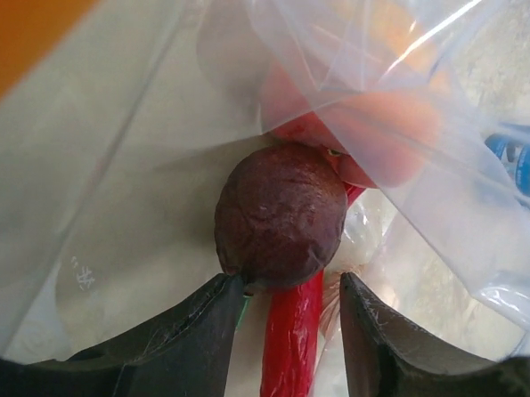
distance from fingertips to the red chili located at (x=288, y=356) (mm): 51
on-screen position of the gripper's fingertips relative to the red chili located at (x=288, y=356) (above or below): above
